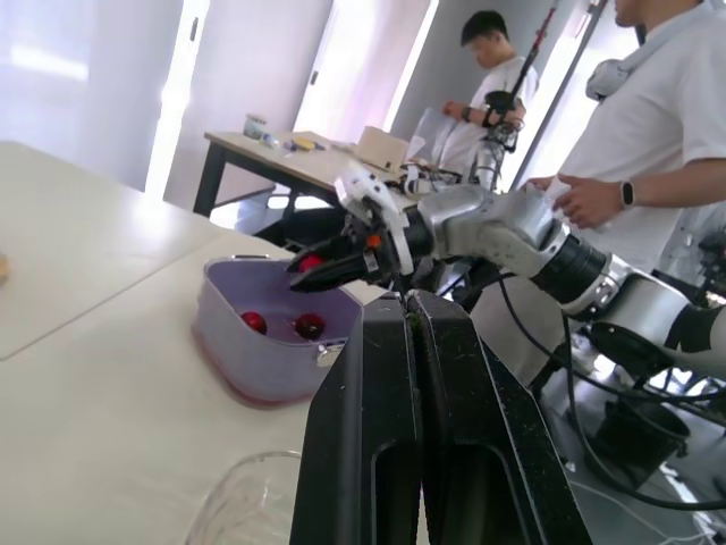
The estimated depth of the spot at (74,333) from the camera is thirty-eight centimetres.
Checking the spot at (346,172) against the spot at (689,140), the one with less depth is the spot at (346,172).
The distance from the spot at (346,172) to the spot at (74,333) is twenty-seven centimetres.
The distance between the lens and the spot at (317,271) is forty centimetres.
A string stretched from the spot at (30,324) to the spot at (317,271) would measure twenty-four centimetres.
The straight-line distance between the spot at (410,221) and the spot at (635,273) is twenty centimetres.
